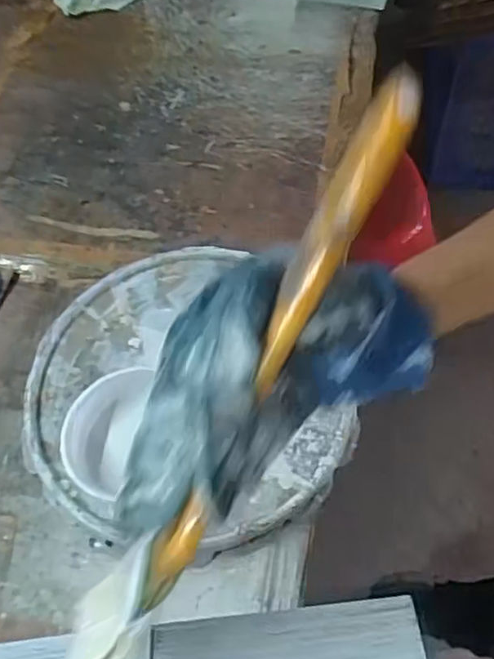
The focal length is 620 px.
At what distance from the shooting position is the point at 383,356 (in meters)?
0.223

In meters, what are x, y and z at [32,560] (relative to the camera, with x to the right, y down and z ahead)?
(-0.173, 0.186, 0.509)

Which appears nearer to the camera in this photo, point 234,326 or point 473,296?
point 234,326

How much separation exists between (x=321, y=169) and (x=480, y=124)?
38.54 inches

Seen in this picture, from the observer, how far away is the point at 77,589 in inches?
19.40

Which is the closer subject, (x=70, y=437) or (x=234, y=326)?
(x=234, y=326)

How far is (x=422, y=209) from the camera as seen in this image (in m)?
1.034

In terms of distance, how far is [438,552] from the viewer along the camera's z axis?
3.988 feet

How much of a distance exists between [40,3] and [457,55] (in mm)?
882

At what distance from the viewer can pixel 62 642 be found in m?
0.245

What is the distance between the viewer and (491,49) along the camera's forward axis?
1295 millimetres

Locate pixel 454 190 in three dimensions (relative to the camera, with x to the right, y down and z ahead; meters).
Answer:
(0.565, -0.379, 1.651)

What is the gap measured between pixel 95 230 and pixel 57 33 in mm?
405

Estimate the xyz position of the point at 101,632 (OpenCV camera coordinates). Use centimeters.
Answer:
(-4.9, 10.2, 21.3)

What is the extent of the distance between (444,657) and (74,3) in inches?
47.70

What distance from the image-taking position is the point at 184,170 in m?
0.720

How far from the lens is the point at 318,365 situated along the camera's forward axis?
0.207 metres

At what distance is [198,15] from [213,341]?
859 mm

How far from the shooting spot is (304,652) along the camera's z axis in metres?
0.235

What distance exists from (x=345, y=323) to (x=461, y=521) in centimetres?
114.1

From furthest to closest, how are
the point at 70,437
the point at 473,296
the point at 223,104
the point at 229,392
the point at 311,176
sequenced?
the point at 223,104, the point at 311,176, the point at 70,437, the point at 473,296, the point at 229,392

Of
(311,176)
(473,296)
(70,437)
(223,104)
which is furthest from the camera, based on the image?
(223,104)

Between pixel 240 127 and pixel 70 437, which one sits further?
pixel 240 127
